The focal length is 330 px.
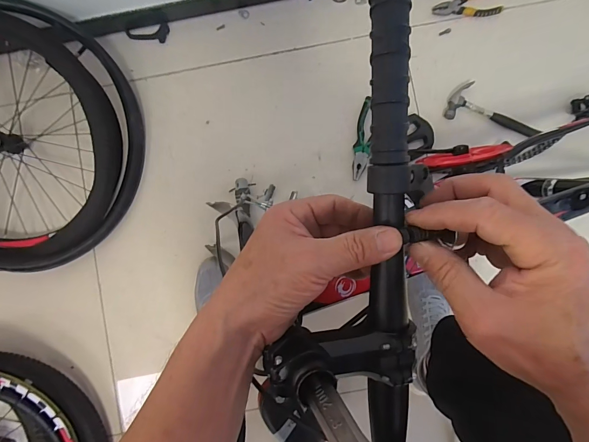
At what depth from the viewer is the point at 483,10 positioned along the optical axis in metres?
0.746

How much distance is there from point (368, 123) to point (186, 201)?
454 mm

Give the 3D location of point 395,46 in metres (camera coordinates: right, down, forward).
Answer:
(0.066, -0.114, 0.218)

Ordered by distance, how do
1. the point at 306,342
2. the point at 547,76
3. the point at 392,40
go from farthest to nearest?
the point at 547,76 → the point at 306,342 → the point at 392,40

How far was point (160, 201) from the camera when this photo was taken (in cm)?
78.9

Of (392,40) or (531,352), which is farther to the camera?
(392,40)

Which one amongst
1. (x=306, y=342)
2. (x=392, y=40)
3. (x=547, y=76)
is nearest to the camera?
(x=392, y=40)

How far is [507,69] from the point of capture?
75.8 centimetres

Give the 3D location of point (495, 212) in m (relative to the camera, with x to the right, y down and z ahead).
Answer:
(0.116, -0.005, 0.191)

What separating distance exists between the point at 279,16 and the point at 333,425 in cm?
83.1

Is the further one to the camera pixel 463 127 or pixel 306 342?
pixel 463 127

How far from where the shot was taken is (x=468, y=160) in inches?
22.90

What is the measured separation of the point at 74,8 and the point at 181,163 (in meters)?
0.374

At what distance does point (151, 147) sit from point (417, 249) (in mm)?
730

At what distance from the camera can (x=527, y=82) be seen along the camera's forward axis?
74.9 cm

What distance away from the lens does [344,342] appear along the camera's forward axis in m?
0.243

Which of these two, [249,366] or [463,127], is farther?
[463,127]

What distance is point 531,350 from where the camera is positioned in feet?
0.590

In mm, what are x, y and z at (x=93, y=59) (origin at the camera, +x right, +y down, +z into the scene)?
(-436, -350, 722)

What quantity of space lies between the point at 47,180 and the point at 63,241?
0.509 ft

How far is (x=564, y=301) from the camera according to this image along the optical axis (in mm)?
173

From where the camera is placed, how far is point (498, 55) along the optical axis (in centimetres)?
75.8

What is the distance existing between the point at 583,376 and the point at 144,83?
0.891 m
